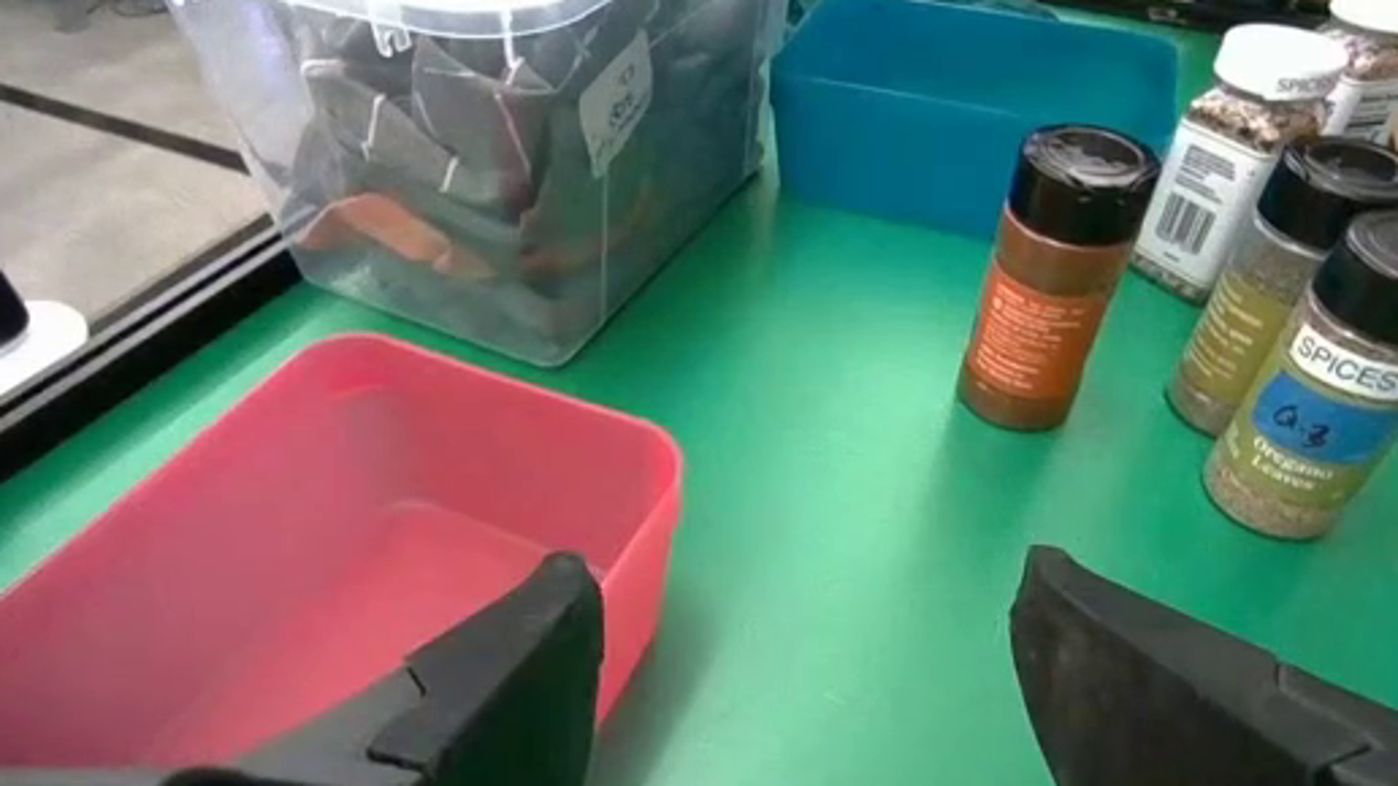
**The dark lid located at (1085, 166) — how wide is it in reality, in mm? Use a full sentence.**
For the dark lid located at (1085, 166), the width is 42 millimeters.

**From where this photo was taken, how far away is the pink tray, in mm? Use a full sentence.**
From where the picture was taken, the pink tray is about 298 millimeters away.

